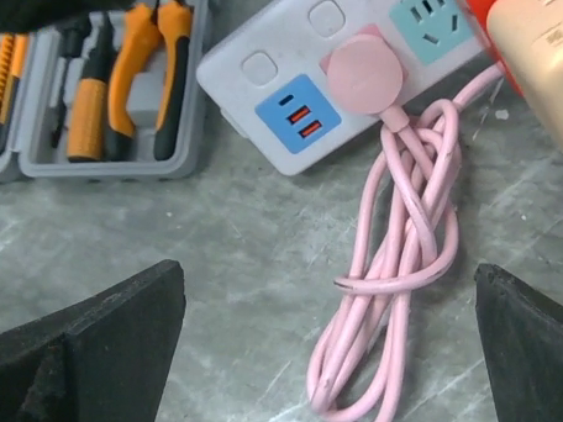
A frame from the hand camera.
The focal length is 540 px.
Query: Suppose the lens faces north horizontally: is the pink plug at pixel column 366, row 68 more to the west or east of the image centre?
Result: east
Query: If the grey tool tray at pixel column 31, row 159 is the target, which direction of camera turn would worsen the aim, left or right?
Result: right
